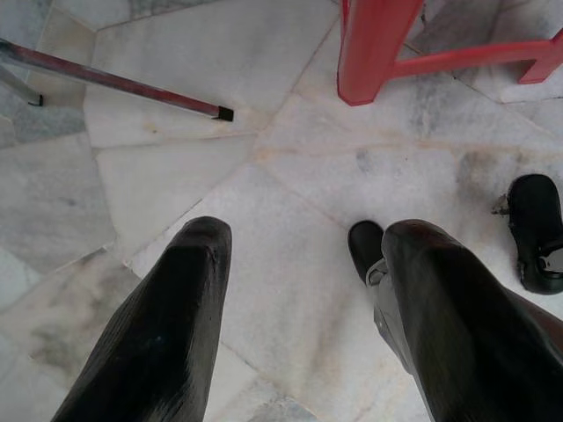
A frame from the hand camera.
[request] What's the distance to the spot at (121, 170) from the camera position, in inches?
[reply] The camera is 27.6 inches from the spot at (121, 170).
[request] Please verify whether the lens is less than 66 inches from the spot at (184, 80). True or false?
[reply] true
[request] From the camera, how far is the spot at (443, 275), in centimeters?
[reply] 7.1 centimeters or so.
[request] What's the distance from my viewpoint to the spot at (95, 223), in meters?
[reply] Looks like 0.718 meters.
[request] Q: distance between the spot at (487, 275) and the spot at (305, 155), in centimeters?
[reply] Looks like 59.1 centimeters.
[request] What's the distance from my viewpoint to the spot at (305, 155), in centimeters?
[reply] Around 64.9 centimeters.
